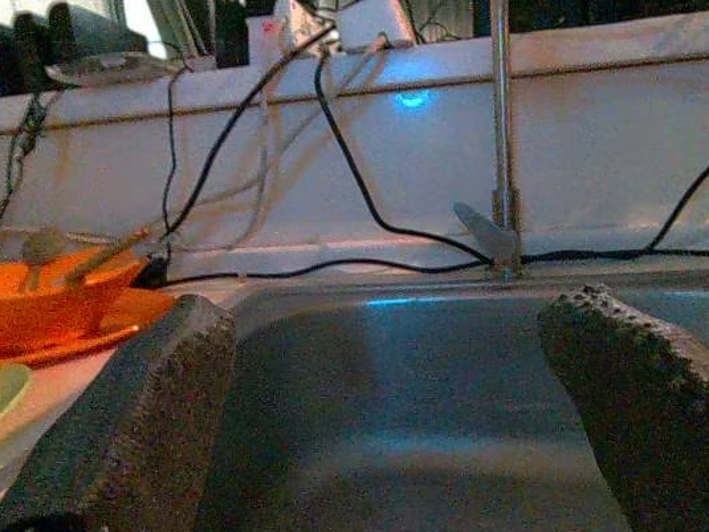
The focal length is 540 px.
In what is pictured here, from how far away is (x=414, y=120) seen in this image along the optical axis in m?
0.541

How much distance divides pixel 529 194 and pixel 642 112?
0.410 feet

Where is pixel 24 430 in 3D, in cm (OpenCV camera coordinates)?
(-17.4, 8.6, 28.3)

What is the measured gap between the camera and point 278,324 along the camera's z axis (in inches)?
18.66

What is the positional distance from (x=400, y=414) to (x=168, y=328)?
442 millimetres

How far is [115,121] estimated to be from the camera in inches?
23.60

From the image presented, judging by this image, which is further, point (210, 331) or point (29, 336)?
point (29, 336)

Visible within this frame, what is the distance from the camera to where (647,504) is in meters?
0.073

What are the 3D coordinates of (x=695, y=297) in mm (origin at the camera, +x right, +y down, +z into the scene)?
(276, 26, 427)

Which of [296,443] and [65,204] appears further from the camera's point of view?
[65,204]

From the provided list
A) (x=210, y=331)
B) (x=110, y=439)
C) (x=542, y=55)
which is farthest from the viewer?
(x=542, y=55)

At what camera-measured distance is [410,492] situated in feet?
1.518

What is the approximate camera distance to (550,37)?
474mm

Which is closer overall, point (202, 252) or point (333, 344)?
point (333, 344)

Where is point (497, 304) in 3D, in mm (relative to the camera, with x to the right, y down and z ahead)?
(128, 35, 476)

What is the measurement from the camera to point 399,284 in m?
0.514

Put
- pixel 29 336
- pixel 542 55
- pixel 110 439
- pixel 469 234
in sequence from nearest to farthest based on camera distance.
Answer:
pixel 110 439, pixel 29 336, pixel 542 55, pixel 469 234

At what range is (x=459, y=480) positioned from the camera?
0.470 m

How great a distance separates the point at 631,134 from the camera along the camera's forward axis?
0.503 metres

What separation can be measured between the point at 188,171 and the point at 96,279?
0.220 m

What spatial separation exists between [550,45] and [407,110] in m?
0.144

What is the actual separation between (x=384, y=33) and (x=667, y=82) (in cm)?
26.3

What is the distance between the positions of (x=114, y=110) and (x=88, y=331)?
0.271 m
